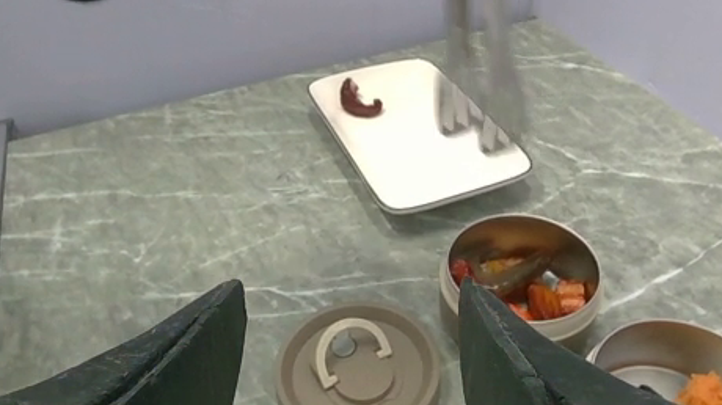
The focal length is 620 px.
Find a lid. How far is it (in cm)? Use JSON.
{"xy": [360, 371], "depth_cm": 42.6}
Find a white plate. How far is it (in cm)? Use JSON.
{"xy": [415, 168], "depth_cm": 60.1}
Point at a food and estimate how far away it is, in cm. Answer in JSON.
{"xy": [708, 396], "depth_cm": 37.0}
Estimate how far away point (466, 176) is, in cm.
57.6
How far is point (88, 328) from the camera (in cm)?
48.7
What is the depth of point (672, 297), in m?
0.483
